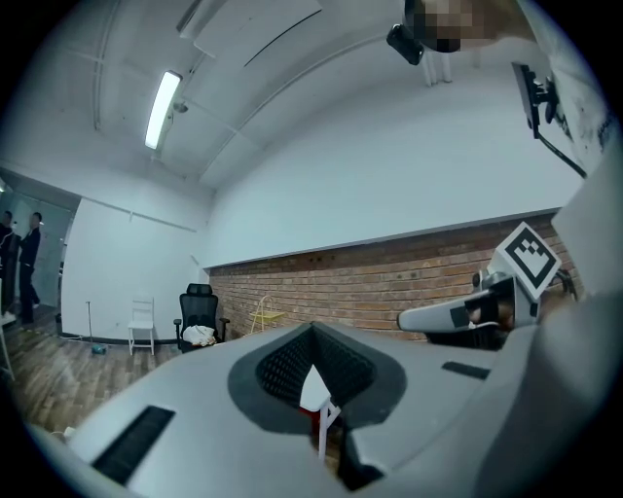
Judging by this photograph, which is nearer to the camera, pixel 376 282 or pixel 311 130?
pixel 376 282

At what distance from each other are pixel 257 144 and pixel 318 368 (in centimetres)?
249.8

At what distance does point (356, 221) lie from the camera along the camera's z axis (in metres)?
0.899

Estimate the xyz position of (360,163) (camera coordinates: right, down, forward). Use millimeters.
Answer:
(369, -633, 958)

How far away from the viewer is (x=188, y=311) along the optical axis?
1486 mm

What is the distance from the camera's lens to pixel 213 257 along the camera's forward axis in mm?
2091

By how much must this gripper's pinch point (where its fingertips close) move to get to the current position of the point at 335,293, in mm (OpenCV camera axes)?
(172, 258, 917)

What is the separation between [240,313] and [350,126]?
7.593 feet

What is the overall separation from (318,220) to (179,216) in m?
2.785

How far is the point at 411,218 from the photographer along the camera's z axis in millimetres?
712

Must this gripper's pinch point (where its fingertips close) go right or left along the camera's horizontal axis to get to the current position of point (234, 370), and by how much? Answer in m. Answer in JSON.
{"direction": "left", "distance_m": 0.039}

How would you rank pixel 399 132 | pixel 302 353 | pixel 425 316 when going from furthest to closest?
pixel 399 132 > pixel 425 316 > pixel 302 353

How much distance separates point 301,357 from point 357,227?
0.882 m

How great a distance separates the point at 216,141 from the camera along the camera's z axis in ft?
5.813

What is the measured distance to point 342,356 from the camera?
6.8 cm

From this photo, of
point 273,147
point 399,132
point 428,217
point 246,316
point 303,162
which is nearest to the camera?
point 428,217

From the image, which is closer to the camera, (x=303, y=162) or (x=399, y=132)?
(x=399, y=132)

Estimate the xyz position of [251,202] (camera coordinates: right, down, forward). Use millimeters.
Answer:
(-725, -587, 1706)

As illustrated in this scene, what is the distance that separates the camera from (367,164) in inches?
36.40

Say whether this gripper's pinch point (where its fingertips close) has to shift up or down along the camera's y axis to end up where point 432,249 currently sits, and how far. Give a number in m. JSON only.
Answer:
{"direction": "up", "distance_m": 0.057}

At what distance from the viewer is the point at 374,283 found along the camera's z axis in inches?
35.11

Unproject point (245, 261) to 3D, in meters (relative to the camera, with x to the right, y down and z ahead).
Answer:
(-0.712, 0.123, 1.549)

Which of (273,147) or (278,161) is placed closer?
(278,161)

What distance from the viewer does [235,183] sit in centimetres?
224.1

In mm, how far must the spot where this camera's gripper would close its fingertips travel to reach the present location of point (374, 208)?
887

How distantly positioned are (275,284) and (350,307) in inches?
29.60

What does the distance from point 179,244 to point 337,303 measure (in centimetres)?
286.9
